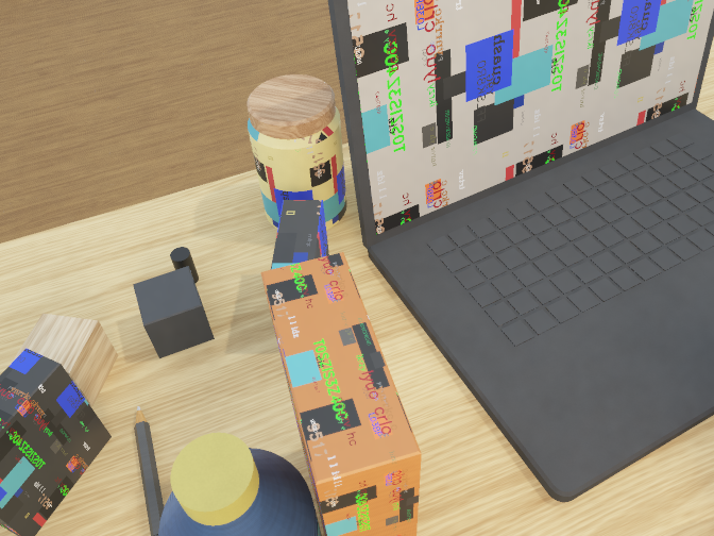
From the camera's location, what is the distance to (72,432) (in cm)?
38.2

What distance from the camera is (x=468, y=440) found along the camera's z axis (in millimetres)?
407

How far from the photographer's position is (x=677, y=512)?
372 millimetres

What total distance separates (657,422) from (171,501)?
0.29m

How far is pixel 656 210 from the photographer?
0.52 m

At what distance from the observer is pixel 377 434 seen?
22.4 cm

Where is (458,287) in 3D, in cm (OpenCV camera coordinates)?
(7.4, 1.4, 47.4)

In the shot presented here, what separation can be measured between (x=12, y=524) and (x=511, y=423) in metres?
0.29

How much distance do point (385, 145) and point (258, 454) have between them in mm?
254

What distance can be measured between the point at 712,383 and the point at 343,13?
0.32m

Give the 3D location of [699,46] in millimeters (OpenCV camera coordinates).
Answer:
(292, -189, 557)

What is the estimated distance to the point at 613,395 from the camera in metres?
0.41

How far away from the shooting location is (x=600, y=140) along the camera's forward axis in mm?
565

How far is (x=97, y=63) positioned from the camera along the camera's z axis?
2.37 m

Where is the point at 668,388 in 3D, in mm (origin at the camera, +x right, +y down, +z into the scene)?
(196, 76, 411)

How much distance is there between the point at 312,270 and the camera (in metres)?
0.28

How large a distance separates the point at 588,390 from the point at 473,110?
213 mm
